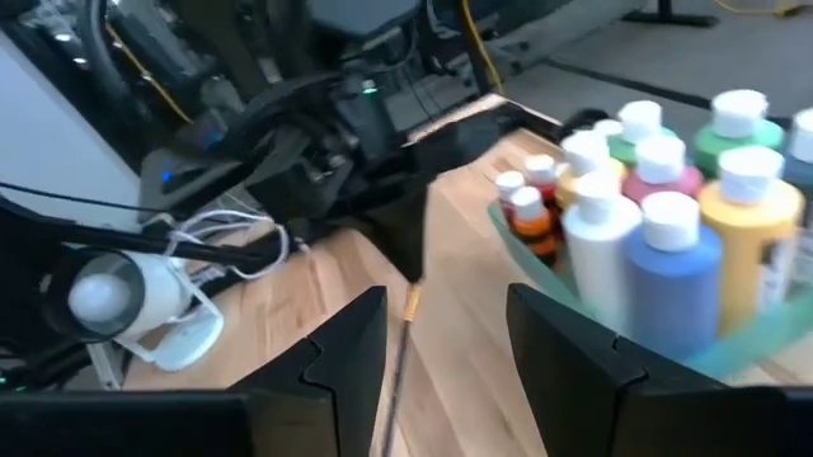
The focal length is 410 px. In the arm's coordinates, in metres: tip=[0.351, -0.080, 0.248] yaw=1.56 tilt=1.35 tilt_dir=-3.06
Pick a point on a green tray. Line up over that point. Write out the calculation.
Green tray: at (783, 325)
Going straight down, the gripper lands: below the picture
Offset right in the picture ≈ 0.168 m
Offset up in the picture ≈ 0.114 m
Picture right, in the arm's axes = (cos(yaw), sin(yaw)) = (cos(1.56), sin(1.56)) = (0.011, 1.000)
Picture up, in the arm's axes = (-sin(yaw), cos(yaw)) = (-1.000, 0.011)
Move = offset right × picture right + offset up × picture up = 0.168 × (0.011, 1.000) + 0.114 × (-1.000, 0.011) = (-0.112, 0.169) m
New position = tip + move = (0.351, -0.080) + (-0.112, 0.169) = (0.239, 0.089) m
Length of the move = √((-0.112)² + 0.169²) = 0.203 m
Lined up before moving (within 0.02 m)? 0.203 ≥ 0.02, so no
